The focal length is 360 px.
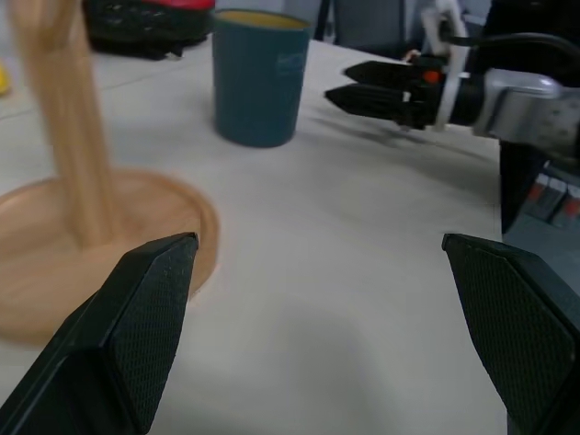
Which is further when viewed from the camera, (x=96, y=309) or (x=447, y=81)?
(x=447, y=81)

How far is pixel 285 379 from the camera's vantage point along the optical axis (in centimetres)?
15.0

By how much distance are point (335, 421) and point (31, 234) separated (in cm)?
17.0

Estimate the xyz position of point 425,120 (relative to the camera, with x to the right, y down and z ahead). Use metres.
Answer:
(0.119, -0.085, 0.320)

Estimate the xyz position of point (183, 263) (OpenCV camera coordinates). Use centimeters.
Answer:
(-2.7, 1.2, 9.2)

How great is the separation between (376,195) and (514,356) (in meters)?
0.215

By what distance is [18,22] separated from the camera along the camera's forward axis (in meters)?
0.123

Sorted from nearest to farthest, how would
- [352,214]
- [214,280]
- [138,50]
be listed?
[214,280]
[352,214]
[138,50]

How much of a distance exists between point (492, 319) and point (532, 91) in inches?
11.19

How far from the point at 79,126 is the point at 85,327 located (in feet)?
0.375

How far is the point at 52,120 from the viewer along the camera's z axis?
13.9cm

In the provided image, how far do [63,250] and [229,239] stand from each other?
0.281ft

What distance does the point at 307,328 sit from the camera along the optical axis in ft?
0.566

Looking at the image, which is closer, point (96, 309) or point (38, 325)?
point (96, 309)

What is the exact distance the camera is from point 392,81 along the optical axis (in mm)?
349

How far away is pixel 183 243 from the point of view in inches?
3.65

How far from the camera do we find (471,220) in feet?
0.898

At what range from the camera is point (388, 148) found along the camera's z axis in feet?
1.143

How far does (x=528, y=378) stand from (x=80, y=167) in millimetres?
168

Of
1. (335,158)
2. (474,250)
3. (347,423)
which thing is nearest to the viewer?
(474,250)

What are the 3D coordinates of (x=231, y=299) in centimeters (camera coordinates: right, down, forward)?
(-2.9, 4.1, 18.2)

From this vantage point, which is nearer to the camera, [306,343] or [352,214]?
[306,343]

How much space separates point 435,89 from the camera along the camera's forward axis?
1.000ft
